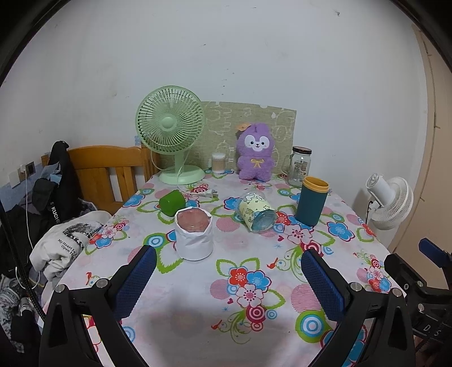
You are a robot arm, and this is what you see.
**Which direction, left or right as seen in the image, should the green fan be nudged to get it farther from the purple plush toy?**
Left.

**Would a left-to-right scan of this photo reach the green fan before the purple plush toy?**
Yes.

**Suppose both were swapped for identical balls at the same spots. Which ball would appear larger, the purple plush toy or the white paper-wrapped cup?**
The white paper-wrapped cup.

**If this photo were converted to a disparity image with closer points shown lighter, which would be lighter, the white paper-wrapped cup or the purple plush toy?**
The white paper-wrapped cup.

